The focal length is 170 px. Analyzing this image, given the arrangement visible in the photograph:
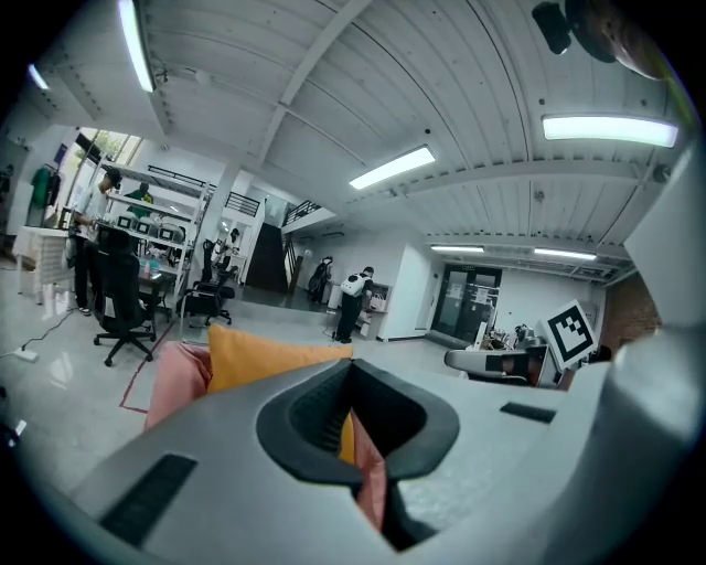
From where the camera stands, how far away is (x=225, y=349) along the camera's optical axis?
29.4cm

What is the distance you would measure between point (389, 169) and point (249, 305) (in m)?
3.112

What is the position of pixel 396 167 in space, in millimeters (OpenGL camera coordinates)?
(479, 1190, -1540)

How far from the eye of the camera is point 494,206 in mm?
2076

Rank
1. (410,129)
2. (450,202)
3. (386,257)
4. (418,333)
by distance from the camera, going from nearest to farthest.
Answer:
(410,129) → (450,202) → (386,257) → (418,333)

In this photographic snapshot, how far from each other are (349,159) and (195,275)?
118.29 inches

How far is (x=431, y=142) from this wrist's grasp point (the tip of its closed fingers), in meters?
2.277

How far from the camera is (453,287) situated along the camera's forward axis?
16.213 ft

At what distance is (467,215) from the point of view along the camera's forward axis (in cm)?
265.0

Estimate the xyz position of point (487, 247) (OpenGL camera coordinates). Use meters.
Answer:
(3.471, 0.806, -3.536)

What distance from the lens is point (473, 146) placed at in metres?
1.272

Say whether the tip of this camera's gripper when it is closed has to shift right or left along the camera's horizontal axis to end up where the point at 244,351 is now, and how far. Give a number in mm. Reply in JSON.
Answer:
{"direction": "left", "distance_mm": 244}

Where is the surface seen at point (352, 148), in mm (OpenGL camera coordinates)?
(14, 1766, -1906)

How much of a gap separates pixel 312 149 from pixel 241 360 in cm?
275.3

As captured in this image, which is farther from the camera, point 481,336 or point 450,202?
point 450,202

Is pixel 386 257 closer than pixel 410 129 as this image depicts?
No

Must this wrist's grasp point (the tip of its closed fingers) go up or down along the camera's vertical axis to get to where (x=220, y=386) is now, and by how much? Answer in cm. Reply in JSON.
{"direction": "down", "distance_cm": 16.3}

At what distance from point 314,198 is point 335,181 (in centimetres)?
60.5

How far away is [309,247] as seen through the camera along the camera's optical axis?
6.761 meters

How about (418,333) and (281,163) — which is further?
(418,333)

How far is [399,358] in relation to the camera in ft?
9.669

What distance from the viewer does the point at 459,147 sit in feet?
4.457

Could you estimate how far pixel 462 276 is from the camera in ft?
15.696

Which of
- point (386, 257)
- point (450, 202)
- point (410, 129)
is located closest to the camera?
point (410, 129)

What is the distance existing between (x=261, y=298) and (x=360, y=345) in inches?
91.98

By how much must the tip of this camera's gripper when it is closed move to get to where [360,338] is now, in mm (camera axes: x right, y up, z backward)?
(181, -1232, -3378)

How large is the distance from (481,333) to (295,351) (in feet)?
6.611
